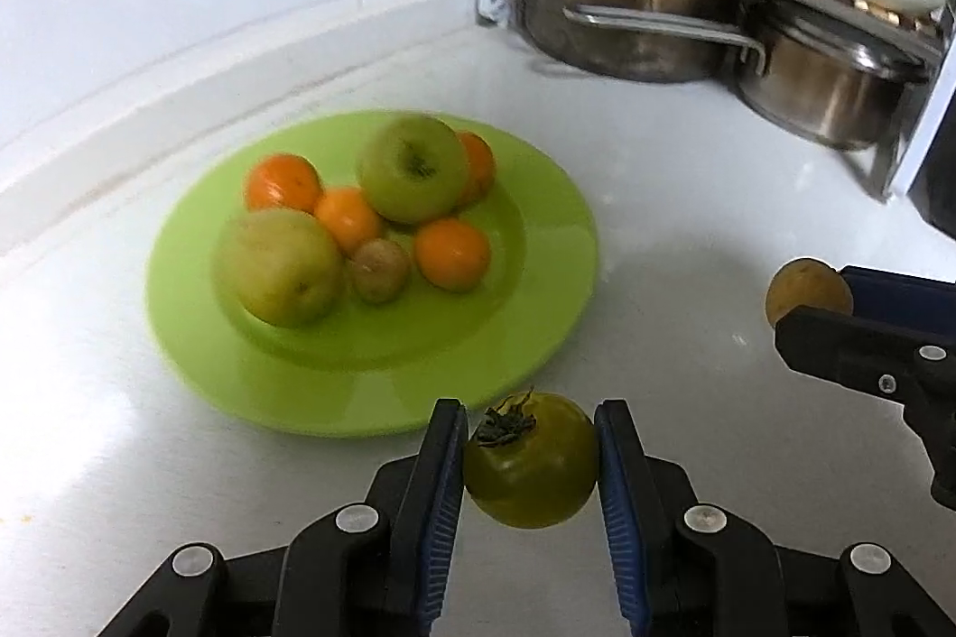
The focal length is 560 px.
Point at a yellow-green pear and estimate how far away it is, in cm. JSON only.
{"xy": [280, 267], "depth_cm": 20.0}
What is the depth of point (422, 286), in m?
0.250
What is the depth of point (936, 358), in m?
0.099
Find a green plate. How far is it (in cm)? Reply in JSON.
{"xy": [537, 285], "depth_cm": 24.6}
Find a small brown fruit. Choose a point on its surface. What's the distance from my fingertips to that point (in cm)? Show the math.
Where the fingertips would meet: pixel (529, 419), depth ≈ 13.1 cm
Small brown fruit: pixel (379, 272), depth ≈ 22.7 cm
Ahead = object depth − fingertip depth = 22.7 − 13.1 = 9.6 cm
Right of the fingertips ≈ -6.3 cm
Down from the fingertips ≈ -3.6 cm
Distance = √(ahead² + right² + down²) = √(9.6² + (-6.3)² + (-3.6)²) = 12.0 cm
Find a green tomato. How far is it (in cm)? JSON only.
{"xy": [533, 461], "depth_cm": 10.3}
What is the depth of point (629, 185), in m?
0.331
